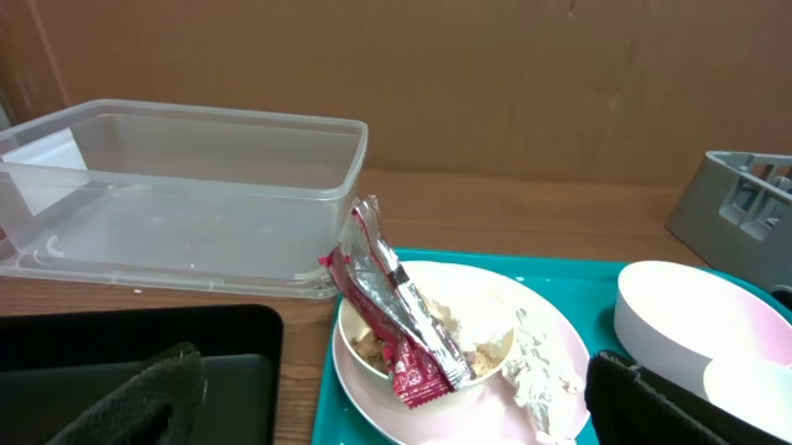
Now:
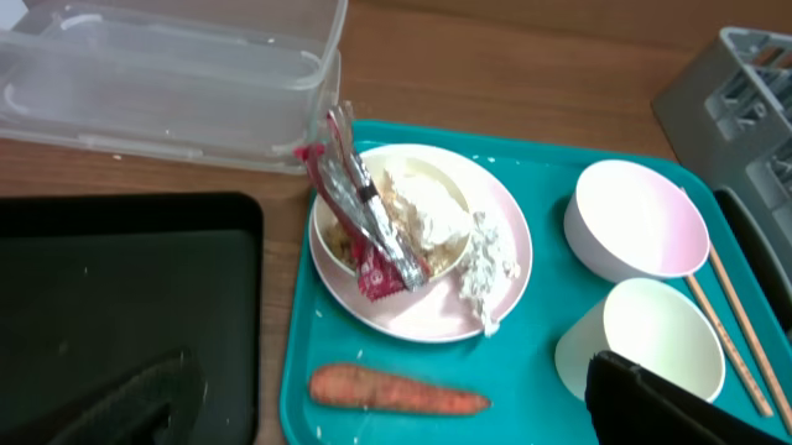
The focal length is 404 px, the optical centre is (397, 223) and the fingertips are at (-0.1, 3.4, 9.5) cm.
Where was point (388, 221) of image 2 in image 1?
[422, 308]
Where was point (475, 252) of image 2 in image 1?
[525, 356]
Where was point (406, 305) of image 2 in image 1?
[452, 430]
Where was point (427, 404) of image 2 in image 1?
out of view
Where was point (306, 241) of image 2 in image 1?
[329, 360]
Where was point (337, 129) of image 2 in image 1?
[362, 220]
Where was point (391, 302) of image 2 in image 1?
[435, 424]
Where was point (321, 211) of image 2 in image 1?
[346, 320]
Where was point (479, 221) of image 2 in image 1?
[522, 319]
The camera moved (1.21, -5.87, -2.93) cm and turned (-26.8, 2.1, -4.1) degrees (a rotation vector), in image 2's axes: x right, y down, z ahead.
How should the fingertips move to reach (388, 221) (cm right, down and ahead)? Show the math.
Same point in image 1: (422, 308)
Lens distortion: small
With the camera's turn undone = (422, 308) rotated by (26.8, -2.1, 4.1) degrees = (408, 117)
Disparity in y = 117 − 221 = -104 px
Pixels from centre = 117 − 223 = -106 px
Depth = (focal length × move down − pixels from centre × move ahead) / disparity = (404 × (-5.87) − (-106) × (-2.93)) / (-104) = (-2371.48 − 310.58) / (-104) = -2682.06 / (-104) = 25.8 cm
Right of the camera = (x − centre x) × depth / focal length = (388 − 397) × 25.8 / 404 = -0.6 cm
Down from the camera = (y − centre y) × depth / focal length = (221 − 223) × 25.8 / 404 = -0.1 cm
Offset = (right, down, depth) − fingertips = (-0.6, -0.1, 25.8) − (-0.1, 3.4, 9.5) = (-0.5, -3.5, 16.3) cm
Between the fingers? no
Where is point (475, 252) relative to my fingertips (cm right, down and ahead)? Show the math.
Same point in image 1: (525, 356)
Lens distortion: small
With the camera's turn undone = (525, 356) rotated by (26.8, -2.1, 4.1) degrees = (501, 170)
Disparity in y = 170 − 252 = -82 px
Pixels from centre = 170 − 223 = -53 px
Depth = (focal length × move down − pixels from centre × move ahead) / disparity = (404 × (-5.87) − (-53) × (-2.93)) / (-82) = (-2371.48 − 155.29) / (-82) = -2526.77 / (-82) = 30.8 cm
Right of the camera = (x − centre x) × depth / focal length = (475 − 397) × 30.8 / 404 = 5.9 cm
Down from the camera = (y − centre y) × depth / focal length = (252 − 223) × 30.8 / 404 = 2.2 cm
Offset = (right, down, depth) − fingertips = (5.9, 2.2, 30.8) − (-0.1, 3.4, 9.5) = (6.0, -1.2, 21.3) cm
Between the fingers? no
